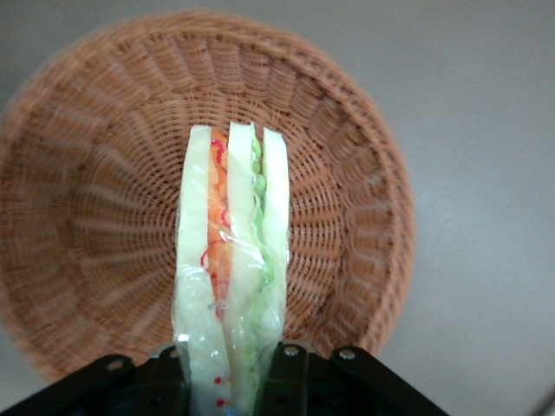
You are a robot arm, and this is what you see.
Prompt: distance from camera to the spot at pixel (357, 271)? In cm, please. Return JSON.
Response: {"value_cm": 25.4}

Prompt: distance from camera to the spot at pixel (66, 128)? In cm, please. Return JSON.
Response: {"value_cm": 23.5}

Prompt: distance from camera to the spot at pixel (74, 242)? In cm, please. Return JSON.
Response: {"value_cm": 26.3}

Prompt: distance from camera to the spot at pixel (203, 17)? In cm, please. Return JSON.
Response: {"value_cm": 20.8}

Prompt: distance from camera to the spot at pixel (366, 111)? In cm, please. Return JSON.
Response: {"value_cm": 21.5}

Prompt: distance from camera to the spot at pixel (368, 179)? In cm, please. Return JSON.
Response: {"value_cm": 23.6}

